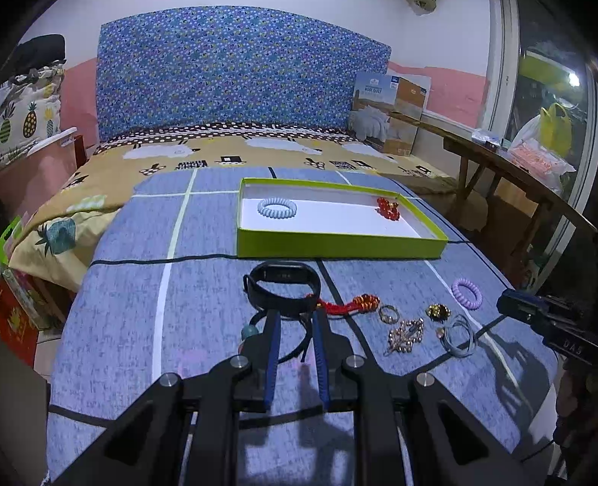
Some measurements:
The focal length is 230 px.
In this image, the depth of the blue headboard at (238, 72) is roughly 42 inches.
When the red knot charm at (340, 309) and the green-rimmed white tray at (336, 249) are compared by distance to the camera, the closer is the red knot charm.
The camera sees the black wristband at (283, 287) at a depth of 8 inches.
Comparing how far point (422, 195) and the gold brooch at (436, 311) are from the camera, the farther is point (422, 195).
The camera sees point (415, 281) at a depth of 10 inches.
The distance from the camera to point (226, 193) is 14 inches.
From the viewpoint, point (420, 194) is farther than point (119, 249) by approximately 22 inches.
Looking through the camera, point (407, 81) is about 41 inches away.
